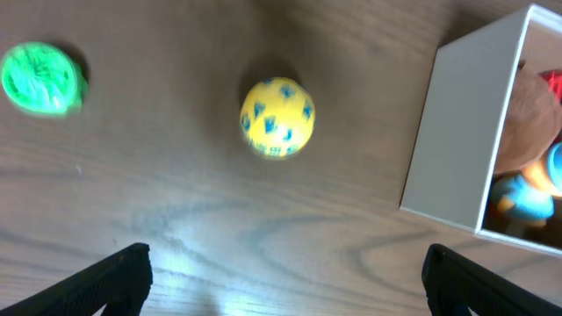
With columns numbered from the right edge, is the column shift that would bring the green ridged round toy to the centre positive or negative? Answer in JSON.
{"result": "negative"}
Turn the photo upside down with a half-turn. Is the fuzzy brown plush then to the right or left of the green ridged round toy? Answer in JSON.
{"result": "left"}
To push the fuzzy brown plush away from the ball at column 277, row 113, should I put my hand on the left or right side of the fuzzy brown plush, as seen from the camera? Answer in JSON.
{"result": "left"}
